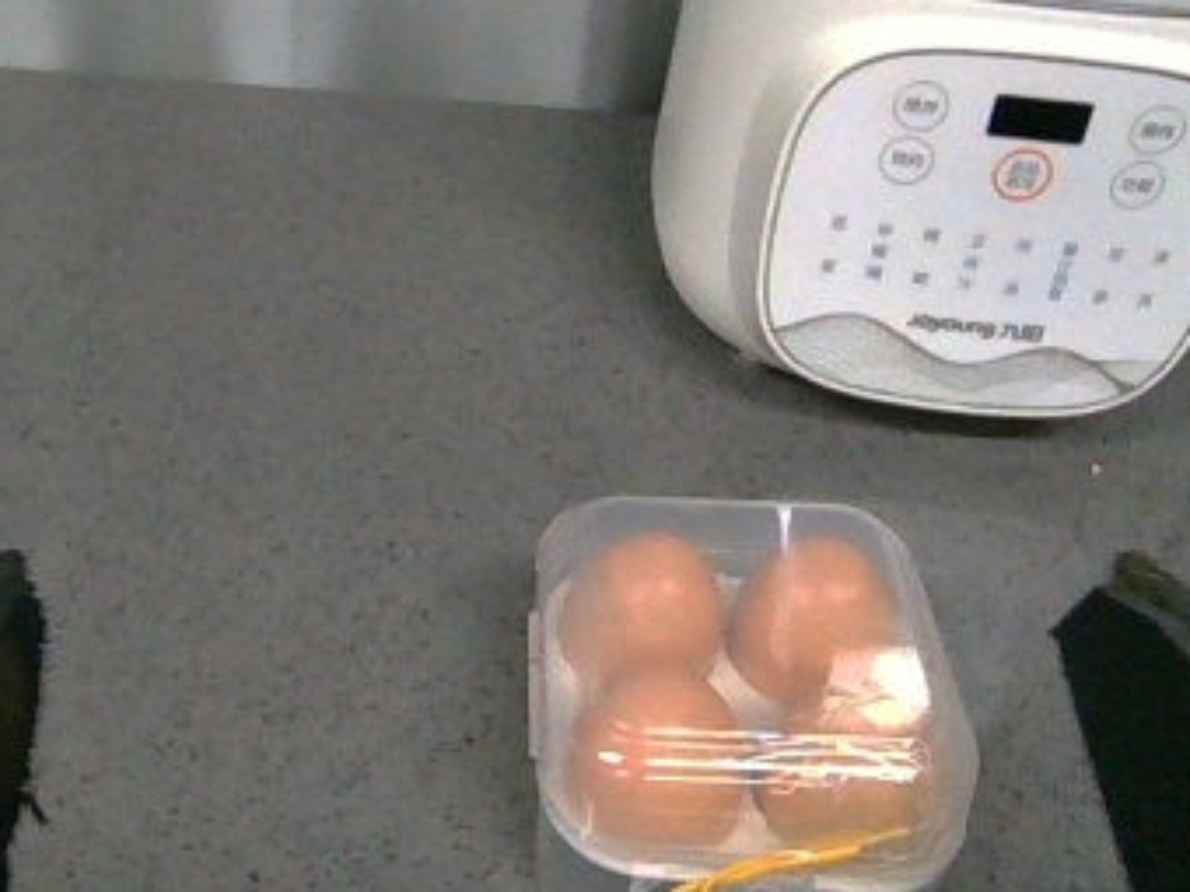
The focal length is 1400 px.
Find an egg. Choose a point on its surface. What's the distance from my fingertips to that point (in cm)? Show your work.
Where the fingertips would meet: pixel (551, 605), depth ~ 10.2 cm
Egg: pixel (659, 746), depth ~ 31.0 cm
Forward = object depth - fingertip depth = 31.0 - 10.2 = 20.8 cm
Right of the fingertips ~ 4.2 cm
Down from the fingertips ~ 7.5 cm
Total distance = sqrt(forward**2 + right**2 + down**2) = sqrt(20.8**2 + 4.2**2 + 7.5**2) = 22.5 cm
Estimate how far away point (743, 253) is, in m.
0.481
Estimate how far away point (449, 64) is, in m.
0.711
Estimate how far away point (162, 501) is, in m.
0.457
